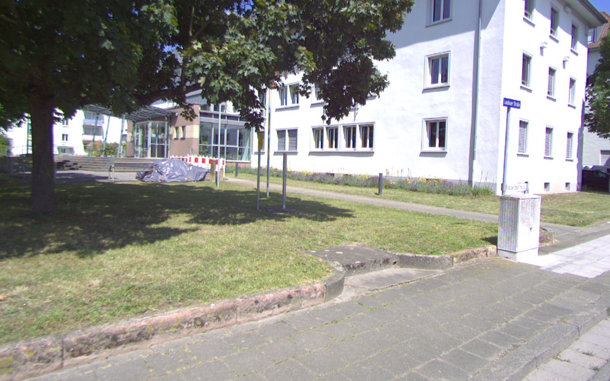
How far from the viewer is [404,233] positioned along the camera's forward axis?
22.6 ft

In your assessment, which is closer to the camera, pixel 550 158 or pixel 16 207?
pixel 16 207

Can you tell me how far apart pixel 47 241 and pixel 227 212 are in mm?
3882

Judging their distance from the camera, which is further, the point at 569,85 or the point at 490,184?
the point at 569,85

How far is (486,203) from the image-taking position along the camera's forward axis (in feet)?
46.8

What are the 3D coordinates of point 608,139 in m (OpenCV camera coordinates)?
(29.16, -4.74, 38.52)

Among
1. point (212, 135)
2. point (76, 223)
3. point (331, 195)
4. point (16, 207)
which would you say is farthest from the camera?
point (212, 135)

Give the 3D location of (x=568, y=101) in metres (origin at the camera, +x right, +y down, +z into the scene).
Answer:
(14.55, -4.74, 22.06)

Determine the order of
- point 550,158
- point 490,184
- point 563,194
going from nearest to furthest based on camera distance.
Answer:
point 490,184 → point 563,194 → point 550,158

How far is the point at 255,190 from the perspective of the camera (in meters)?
16.1

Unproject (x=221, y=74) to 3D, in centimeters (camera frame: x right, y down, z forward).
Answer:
(-125, -167, 597)

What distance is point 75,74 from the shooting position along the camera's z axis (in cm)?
589

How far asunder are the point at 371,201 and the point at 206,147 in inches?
749

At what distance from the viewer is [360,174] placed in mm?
22946

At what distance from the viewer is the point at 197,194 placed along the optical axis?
14265mm

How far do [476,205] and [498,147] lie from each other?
15.8ft

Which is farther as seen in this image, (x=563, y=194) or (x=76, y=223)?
(x=563, y=194)

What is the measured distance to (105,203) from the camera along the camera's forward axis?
1125 cm

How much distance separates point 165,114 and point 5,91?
23.4 meters

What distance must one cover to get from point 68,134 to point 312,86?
259ft

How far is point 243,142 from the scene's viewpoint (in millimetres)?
32363

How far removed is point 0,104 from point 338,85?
38.4 ft

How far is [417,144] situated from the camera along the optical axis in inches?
794
